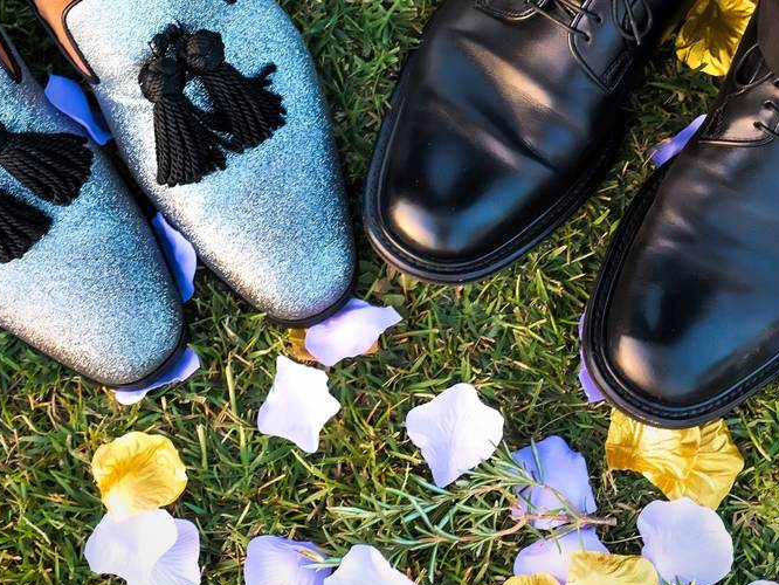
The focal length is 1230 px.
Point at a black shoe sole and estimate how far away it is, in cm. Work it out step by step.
Pixel: (642, 399)
Edge pixels: (591, 298), (769, 383)
Apparent size = √((769 − 591)² + (383 − 298)²) = 197 px
Physical size ≈ 9.5 cm
Distance = focal length × physical size ÷ apparent size = 1230 × 9.5 ÷ 197 = 59.3 cm
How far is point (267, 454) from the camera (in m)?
0.626
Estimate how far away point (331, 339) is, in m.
0.617
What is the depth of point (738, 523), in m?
0.626
